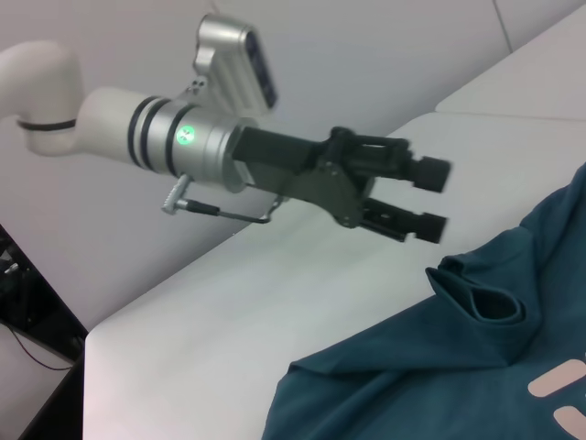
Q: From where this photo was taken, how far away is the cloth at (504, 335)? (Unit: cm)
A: 35.9 cm
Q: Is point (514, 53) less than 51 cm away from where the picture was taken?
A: Nope
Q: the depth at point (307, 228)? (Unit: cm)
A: 69.9 cm
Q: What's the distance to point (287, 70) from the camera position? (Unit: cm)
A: 83.2 cm
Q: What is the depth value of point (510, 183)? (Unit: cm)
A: 54.8 cm
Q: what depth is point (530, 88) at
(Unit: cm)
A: 73.1 cm
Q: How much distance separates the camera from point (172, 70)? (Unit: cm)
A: 77.9 cm
